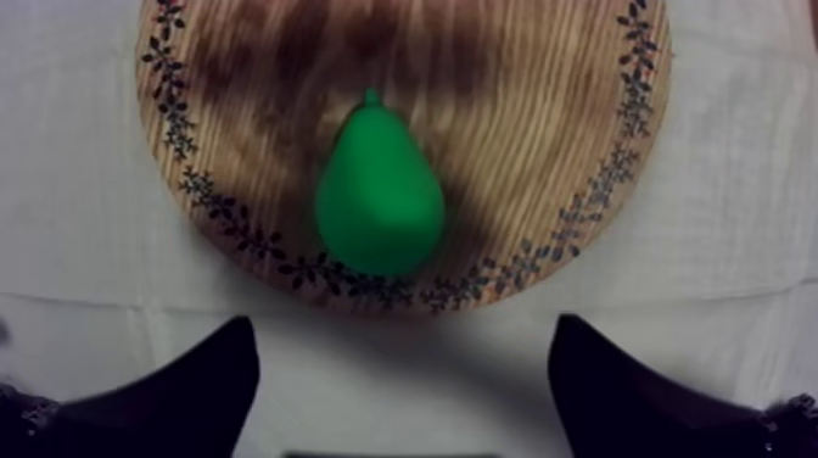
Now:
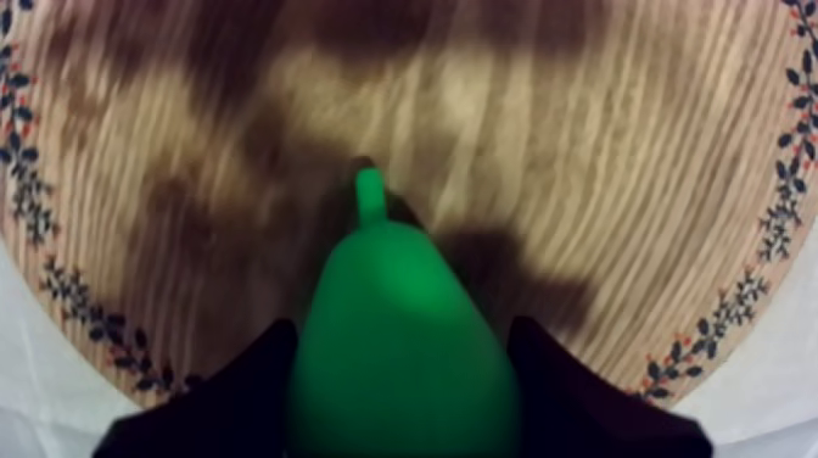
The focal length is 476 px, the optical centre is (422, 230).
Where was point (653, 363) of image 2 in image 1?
[562, 211]
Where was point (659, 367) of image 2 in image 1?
[567, 213]
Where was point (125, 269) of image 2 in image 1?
[238, 169]
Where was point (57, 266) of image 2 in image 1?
[193, 172]
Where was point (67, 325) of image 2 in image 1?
[194, 211]
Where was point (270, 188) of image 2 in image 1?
[323, 114]
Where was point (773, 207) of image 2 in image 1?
[626, 102]
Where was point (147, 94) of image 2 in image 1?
[255, 71]
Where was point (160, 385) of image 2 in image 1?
[253, 244]
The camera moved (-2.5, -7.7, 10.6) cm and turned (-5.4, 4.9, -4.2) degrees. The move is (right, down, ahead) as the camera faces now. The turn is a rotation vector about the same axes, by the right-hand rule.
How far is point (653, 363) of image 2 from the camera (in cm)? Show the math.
In image 1: (562, 211)
Lens distortion: too large to triangulate
Depth ≈ 15.0 cm
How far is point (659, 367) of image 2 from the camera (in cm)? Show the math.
In image 1: (567, 213)
Lens distortion: too large to triangulate
Depth ≈ 15.0 cm
